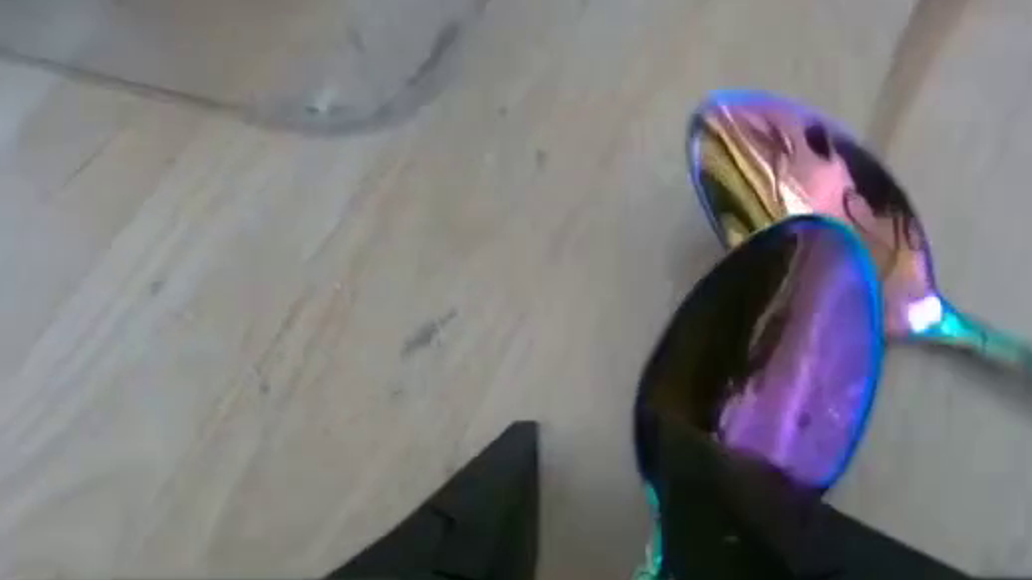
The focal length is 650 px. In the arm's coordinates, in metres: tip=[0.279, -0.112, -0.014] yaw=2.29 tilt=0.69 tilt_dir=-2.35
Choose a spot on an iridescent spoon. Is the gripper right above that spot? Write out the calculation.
Iridescent spoon: pixel (795, 162)
Going straight down, the gripper lands at: (590, 441)
Offset right in the picture ≈ 0.035 m
Offset up in the picture ≈ 0.042 m
Picture right, in the arm's axes = (cos(yaw), sin(yaw)) = (cos(2.29), sin(2.29)) = (-0.659, 0.752)
Picture up, in the arm's axes = (-sin(yaw), cos(yaw)) = (-0.752, -0.659)
Move = offset right · picture right + offset up · picture up = 0.035 · (-0.659, 0.752) + 0.042 · (-0.752, -0.659) = (-0.055, -0.001) m
Goal = tip + move = (0.279, -0.112) + (-0.055, -0.001) = (0.224, -0.113) m
Length of the move = √((-0.055)² + (-0.001)²) = 0.055 m
Lined up (within 0.02 m)? 0.055 ≥ 0.02, so no
